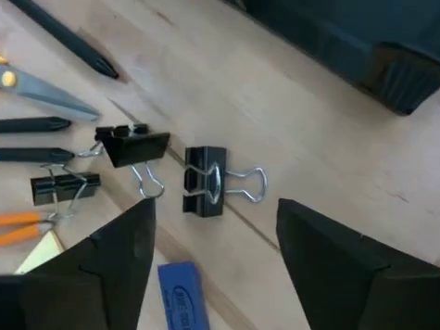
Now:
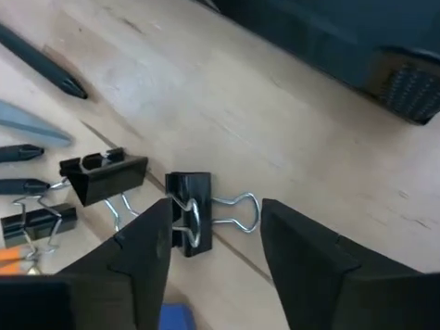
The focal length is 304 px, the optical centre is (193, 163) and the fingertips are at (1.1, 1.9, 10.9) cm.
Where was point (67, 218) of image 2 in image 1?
[91, 182]
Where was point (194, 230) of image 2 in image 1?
[214, 190]
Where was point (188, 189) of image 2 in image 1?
[207, 159]
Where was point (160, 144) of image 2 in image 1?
[182, 122]
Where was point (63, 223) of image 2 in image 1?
[87, 188]
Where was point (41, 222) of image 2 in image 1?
[69, 183]
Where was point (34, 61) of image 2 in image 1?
[68, 41]
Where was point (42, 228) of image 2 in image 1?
[70, 188]
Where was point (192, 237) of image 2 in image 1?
[211, 196]
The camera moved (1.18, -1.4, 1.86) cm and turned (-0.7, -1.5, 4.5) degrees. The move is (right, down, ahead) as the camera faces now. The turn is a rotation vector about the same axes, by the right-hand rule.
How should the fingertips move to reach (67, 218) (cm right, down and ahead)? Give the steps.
Same point in image 1: (91, 182)
Lens distortion: small
Corrected for the turn = (91, 182) rotated by (0.7, 1.5, -4.5) degrees = (101, 186)
Disparity in x = 101 − 67 = 34 px
Pixels from centre = 101 − 193 = -92 px
Depth = (focal length × move right − pixels from centre × move ahead) ÷ disparity = (304 × 1.18 − (-92) × 1.86) ÷ 34 = (358.72 − (-171.12)) ÷ 34 = 529.84 ÷ 34 = 15.6 cm
Right of the camera = (x − centre x) × depth ÷ focal length = (67 − 193) × 15.6 ÷ 304 = -6.5 cm
Down from the camera = (y − centre y) × depth ÷ focal length = (218 − 163) × 15.6 ÷ 304 = 2.8 cm
Offset = (right, down, depth) − fingertips = (-6.5, 2.8, 15.6) − (1.1, 1.9, 10.9) = (-7.6, 0.9, 4.7) cm
If I closed now, would that point be between the fingertips? no
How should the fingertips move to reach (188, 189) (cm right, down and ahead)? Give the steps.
Same point in image 1: (207, 159)
Lens distortion: small
Corrected for the turn = (207, 159) rotated by (0.7, 1.5, -4.5) degrees = (214, 154)
Disparity in y = 154 − 189 = -35 px
Pixels from centre = 154 − 163 = -9 px
Depth = (focal length × move down − pixels from centre × move ahead) ÷ disparity = (304 × (-1.4) − (-9) × 1.86) ÷ (-35) = (-425.6 − (-16.74)) ÷ (-35) = -408.86 ÷ (-35) = 11.7 cm
Right of the camera = (x − centre x) × depth ÷ focal length = (188 − 193) × 11.7 ÷ 304 = -0.2 cm
Down from the camera = (y − centre y) × depth ÷ focal length = (189 − 163) × 11.7 ÷ 304 = 1.0 cm
Offset = (right, down, depth) − fingertips = (-0.2, 1.0, 11.7) − (1.1, 1.9, 10.9) = (-1.3, -0.9, 0.8) cm
If I closed now, would that point be between the fingertips? maybe
